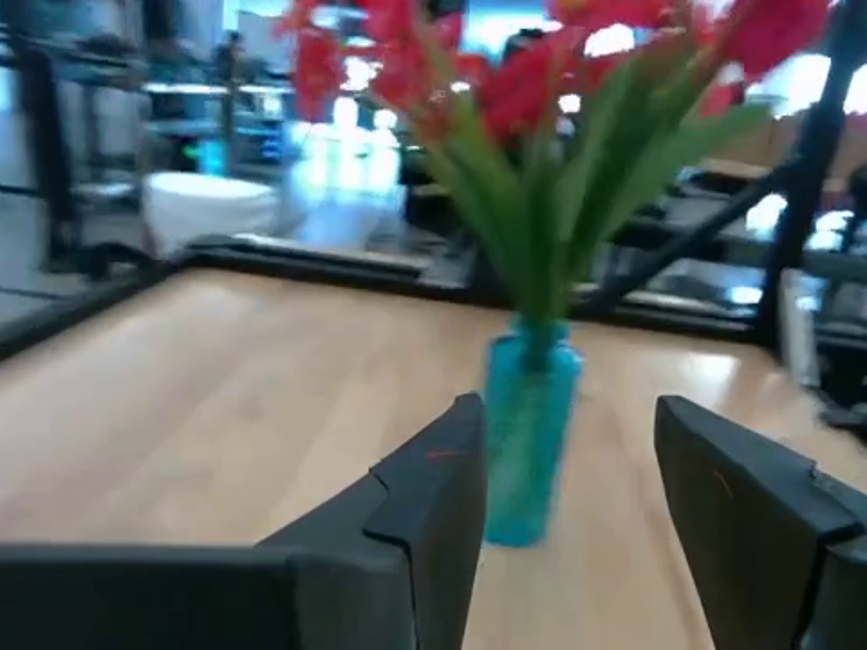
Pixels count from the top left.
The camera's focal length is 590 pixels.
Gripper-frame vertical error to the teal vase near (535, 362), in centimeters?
down: 7.0 centimeters

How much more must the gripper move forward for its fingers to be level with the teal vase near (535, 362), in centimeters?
19.8 centimeters

